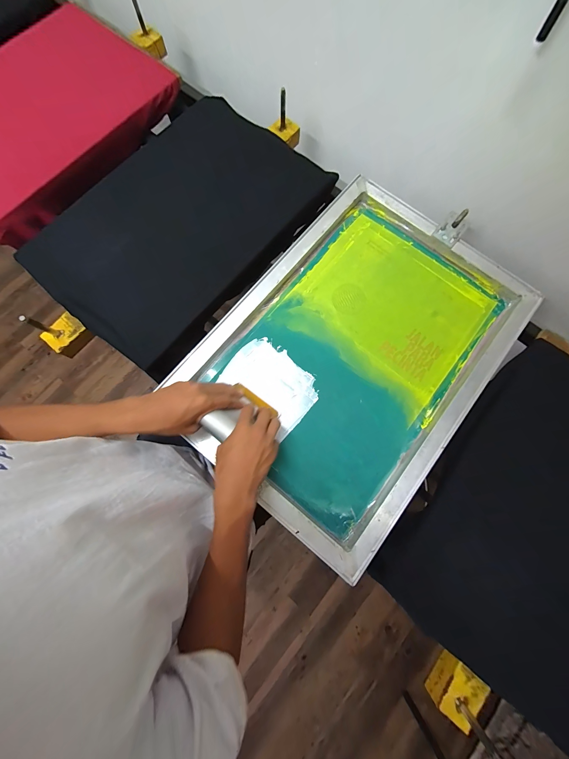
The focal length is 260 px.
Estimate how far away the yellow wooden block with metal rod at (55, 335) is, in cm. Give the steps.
Opposite edges: (22, 314), (71, 358)
Physical size ≈ 13.1 cm
Size in the image = √((71 − 22)² + (358 − 314)²) = 66 px
Depth = focal length × physical size / size in the image = 260 × 13.1 / 66 = 51.6 cm
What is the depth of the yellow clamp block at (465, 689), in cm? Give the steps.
Opposite edges: (431, 668), (480, 712)
Physical size ≈ 11.0 cm
Size in the image = √((480 − 431)² + (712 − 668)²) = 66 px
Depth = focal length × physical size / size in the image = 260 × 11.0 / 66 = 43.3 cm
